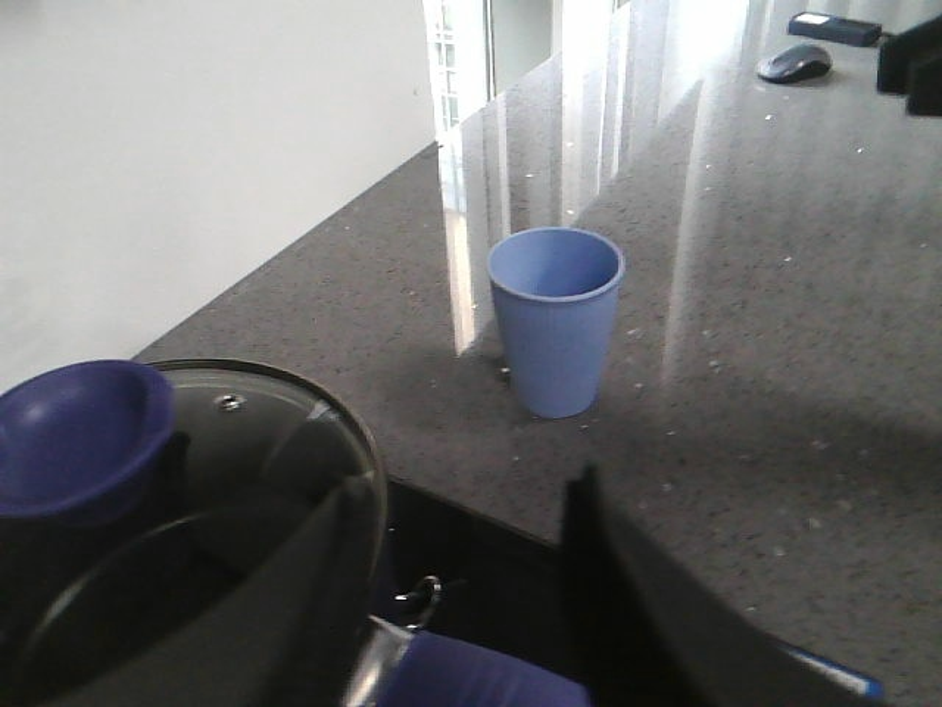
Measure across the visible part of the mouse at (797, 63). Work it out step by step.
Actual size ≈ 9.7 cm
Edge pixels: (757, 75), (829, 54)
Size in pixels = √((829 − 757)² + (75 − 54)²) = 75 px
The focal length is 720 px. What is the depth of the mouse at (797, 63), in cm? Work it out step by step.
Distance = focal length × actual size / size in pixels = 720 × 9.7 / 75 = 93.1 cm
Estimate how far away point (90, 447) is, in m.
0.22
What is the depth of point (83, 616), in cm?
25.1
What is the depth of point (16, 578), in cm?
24.3
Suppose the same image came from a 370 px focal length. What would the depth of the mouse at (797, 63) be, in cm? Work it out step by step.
Distance = focal length × actual size / size in pixels = 370 × 9.7 / 75 = 47.9 cm
